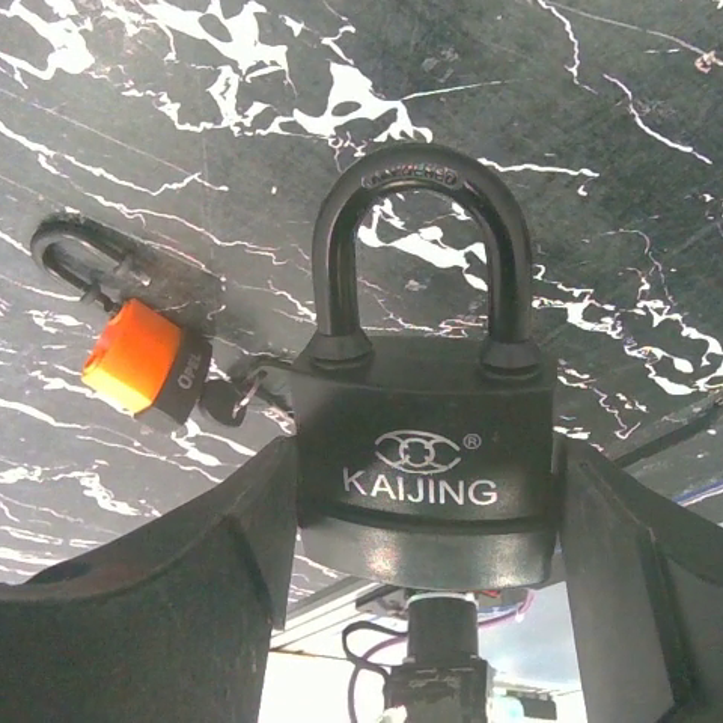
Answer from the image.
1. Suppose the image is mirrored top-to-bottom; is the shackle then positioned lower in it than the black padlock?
yes
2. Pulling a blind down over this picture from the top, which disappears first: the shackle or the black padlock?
the shackle
